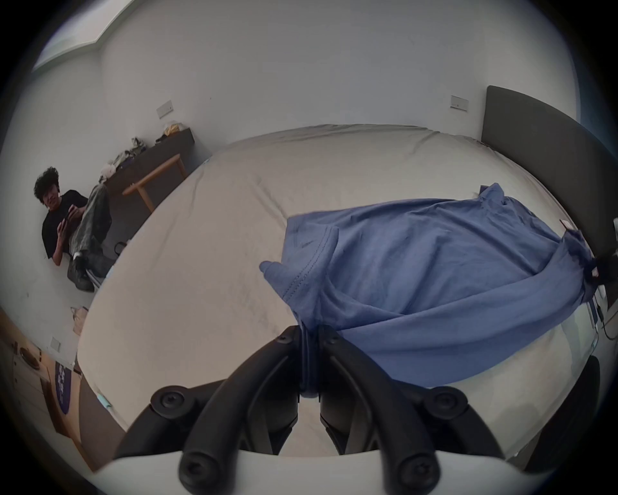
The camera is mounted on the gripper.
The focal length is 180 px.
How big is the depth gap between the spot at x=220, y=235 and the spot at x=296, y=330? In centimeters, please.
roughly 28.5 centimeters

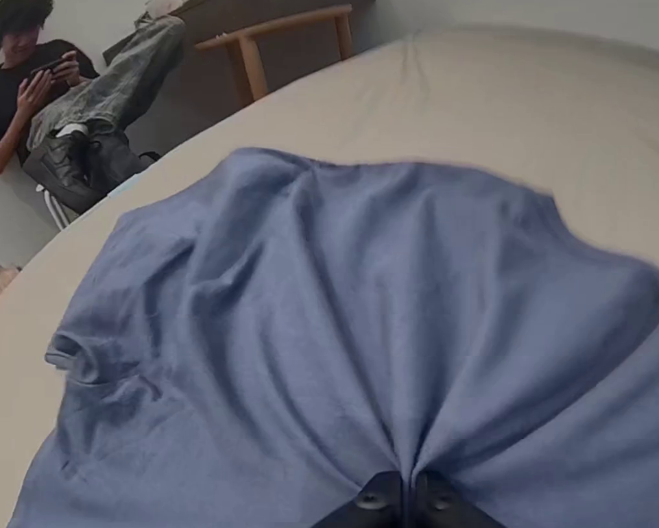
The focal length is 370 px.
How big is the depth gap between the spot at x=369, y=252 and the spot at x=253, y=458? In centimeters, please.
roughly 6.5 centimeters

